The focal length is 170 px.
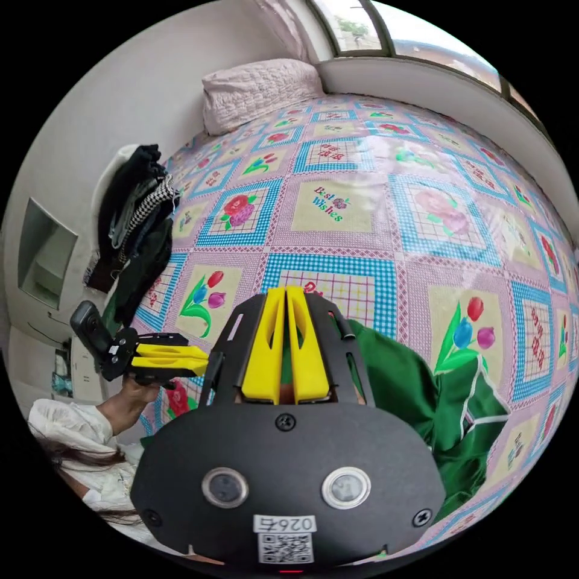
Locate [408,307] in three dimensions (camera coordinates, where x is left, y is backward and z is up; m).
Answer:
(-0.181, -0.223, -0.021)

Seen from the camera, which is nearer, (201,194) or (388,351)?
(388,351)

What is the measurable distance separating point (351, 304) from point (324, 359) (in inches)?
7.80

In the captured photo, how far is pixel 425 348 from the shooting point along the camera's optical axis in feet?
0.64

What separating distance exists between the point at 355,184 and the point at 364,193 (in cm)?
4.2

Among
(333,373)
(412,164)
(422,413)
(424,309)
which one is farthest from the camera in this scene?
(412,164)

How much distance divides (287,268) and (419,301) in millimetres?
233

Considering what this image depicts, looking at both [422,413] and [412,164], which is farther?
[412,164]

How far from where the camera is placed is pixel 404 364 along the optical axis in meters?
0.18

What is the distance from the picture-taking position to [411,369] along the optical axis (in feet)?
0.58

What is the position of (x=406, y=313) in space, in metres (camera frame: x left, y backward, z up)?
(-0.176, -0.221, -0.031)

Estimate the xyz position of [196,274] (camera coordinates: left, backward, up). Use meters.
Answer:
(0.235, -0.385, 0.049)

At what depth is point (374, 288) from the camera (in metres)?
0.25

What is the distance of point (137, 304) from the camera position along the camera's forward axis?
43.2 centimetres

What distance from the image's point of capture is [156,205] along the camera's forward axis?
19.93 inches

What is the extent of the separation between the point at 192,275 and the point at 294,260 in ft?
0.88

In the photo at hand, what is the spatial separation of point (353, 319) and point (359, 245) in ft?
0.44

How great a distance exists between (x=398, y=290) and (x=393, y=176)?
30.9 centimetres

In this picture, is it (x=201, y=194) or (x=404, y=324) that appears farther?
(x=201, y=194)

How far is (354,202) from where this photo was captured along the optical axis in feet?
1.05

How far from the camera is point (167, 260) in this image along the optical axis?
1.461 ft

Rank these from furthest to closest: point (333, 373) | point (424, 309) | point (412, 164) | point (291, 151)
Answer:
point (291, 151) > point (412, 164) > point (424, 309) > point (333, 373)

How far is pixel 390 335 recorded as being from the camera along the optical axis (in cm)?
21.9
